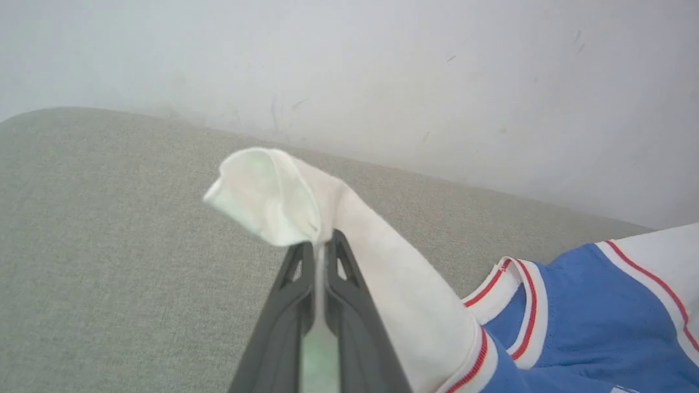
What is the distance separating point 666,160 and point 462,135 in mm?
436

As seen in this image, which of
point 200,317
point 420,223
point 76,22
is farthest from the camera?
point 76,22

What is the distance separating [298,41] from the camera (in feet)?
1.46

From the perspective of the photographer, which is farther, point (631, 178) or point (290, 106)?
point (631, 178)

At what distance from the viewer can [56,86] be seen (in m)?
0.46

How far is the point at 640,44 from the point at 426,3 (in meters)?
0.34

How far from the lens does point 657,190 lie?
0.70 meters

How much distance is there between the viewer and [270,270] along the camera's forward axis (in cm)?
25.0

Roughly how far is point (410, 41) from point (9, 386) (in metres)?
0.52

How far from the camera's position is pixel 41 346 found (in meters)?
0.17

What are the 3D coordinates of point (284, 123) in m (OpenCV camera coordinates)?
(-0.110, -0.122, 0.533)

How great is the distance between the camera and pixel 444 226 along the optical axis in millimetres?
359

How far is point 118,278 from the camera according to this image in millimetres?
212

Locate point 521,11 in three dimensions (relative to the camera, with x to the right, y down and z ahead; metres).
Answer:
(0.234, -0.252, 0.439)

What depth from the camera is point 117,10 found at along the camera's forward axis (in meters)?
0.40

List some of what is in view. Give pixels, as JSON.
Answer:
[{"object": "sleeve", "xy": [279, 195]}]

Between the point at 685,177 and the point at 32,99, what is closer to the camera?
the point at 32,99

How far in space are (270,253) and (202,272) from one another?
0.176 ft
